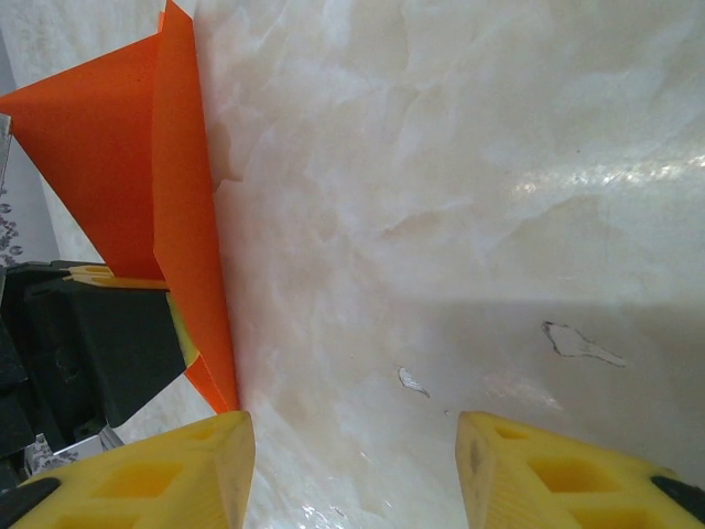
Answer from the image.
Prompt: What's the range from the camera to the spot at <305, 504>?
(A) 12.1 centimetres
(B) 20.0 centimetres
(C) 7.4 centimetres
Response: (B)

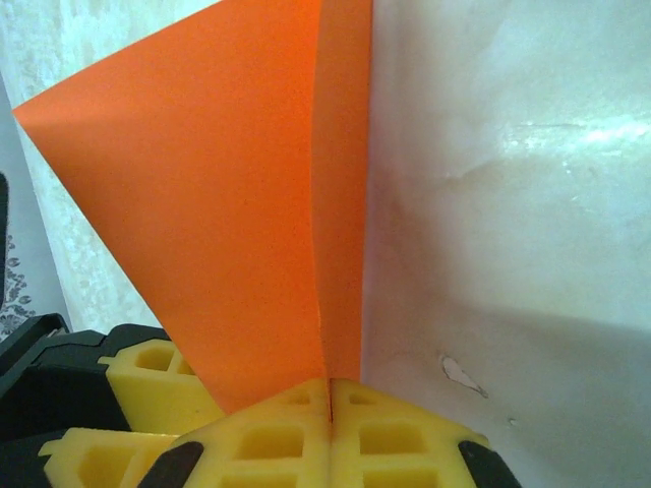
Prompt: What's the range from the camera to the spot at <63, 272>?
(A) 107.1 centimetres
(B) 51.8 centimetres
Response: (B)

